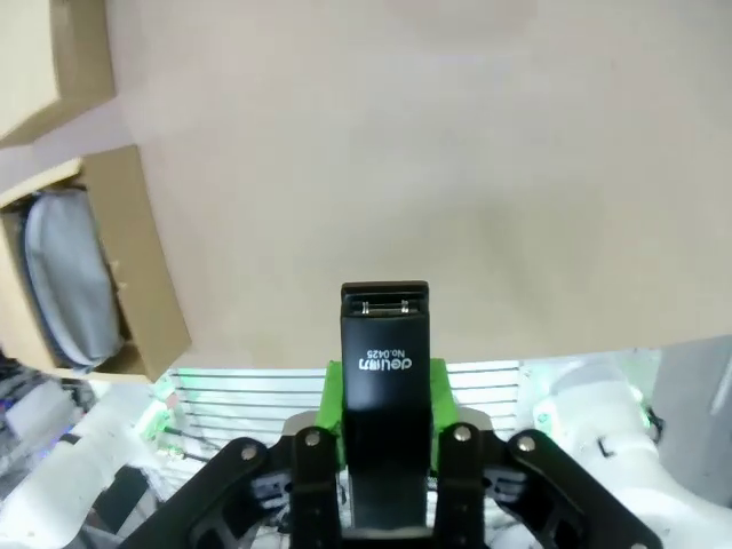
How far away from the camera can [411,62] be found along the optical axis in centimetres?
31.6

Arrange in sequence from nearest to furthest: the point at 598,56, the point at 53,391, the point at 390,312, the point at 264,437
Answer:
1. the point at 390,312
2. the point at 598,56
3. the point at 264,437
4. the point at 53,391

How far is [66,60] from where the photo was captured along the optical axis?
0.282 m

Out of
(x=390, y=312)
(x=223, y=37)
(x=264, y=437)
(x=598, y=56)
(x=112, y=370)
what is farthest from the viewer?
(x=264, y=437)

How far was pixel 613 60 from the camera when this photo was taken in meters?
0.283

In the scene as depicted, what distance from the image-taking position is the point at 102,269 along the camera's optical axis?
0.418 metres

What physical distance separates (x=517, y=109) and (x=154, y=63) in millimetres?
356

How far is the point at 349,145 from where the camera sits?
0.351 metres

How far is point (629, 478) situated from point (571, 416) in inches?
5.77

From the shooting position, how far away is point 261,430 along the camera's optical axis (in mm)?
690

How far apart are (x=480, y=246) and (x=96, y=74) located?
1.410ft

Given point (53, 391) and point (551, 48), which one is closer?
point (551, 48)

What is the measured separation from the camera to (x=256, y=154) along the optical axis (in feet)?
1.201

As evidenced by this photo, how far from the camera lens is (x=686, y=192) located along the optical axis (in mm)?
312

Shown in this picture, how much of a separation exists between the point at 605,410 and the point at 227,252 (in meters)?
0.510

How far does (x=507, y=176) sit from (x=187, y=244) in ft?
1.074

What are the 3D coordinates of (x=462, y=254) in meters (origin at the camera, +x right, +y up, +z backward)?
(0.088, 0.025, -0.372)

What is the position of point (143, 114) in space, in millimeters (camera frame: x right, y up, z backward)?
(-234, 176, -365)

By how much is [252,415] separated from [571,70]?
684 millimetres

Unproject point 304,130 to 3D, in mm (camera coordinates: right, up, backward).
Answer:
(-56, 136, -352)

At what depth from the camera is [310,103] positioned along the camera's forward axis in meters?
0.341

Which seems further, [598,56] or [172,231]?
[172,231]
